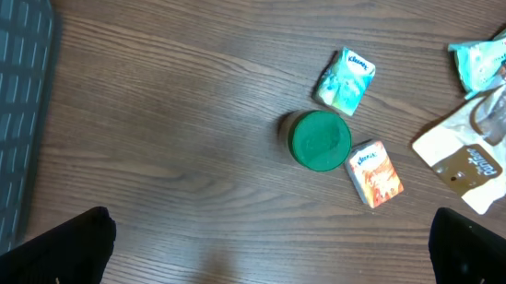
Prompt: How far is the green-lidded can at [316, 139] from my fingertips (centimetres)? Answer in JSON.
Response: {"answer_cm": 22.9}

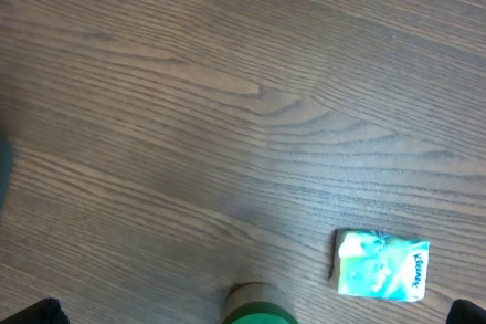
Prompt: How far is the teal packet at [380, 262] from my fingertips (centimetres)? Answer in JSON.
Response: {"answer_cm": 23.2}

